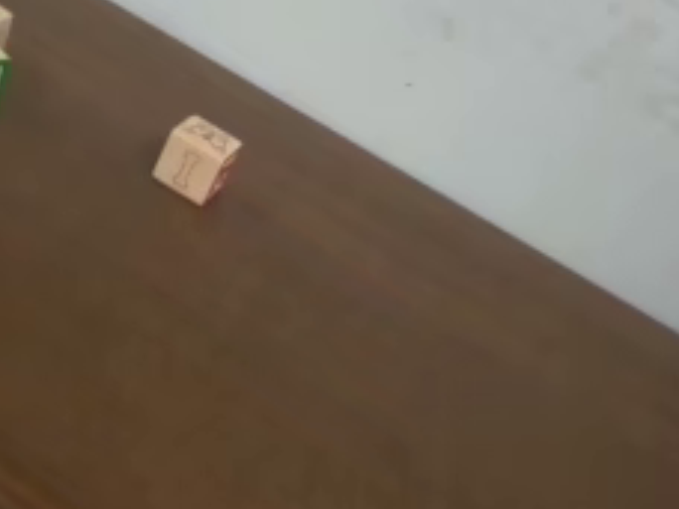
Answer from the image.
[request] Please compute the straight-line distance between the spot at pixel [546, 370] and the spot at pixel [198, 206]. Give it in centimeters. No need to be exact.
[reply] 20 cm
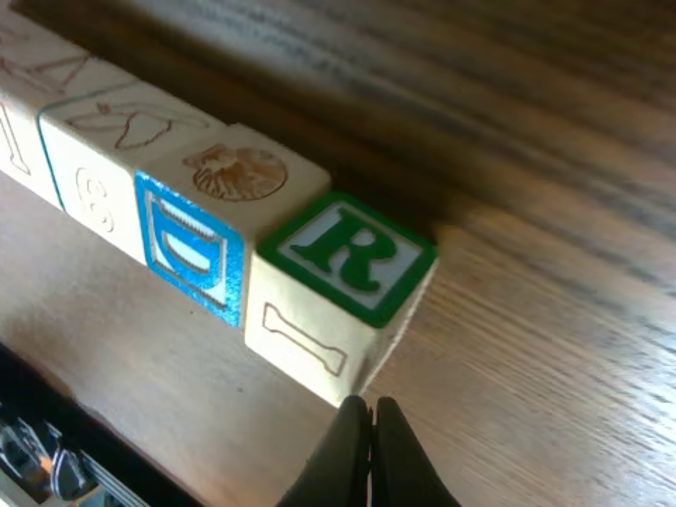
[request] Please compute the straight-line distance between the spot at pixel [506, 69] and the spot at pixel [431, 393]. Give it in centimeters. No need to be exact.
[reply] 9 cm
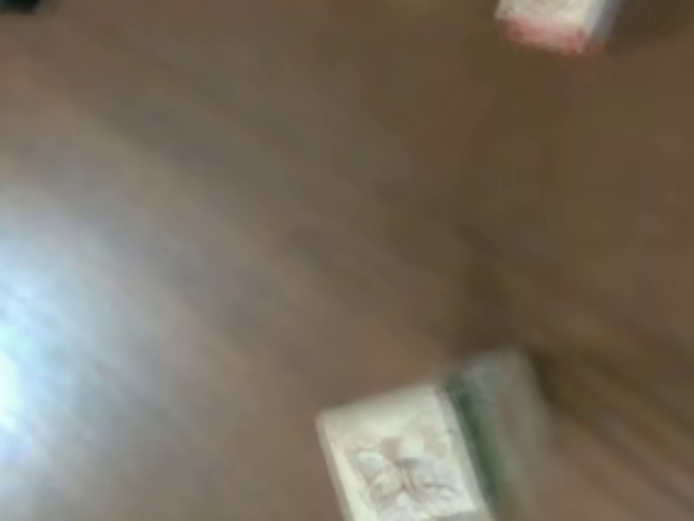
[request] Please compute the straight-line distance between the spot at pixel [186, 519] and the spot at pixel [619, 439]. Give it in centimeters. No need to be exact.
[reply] 19 cm
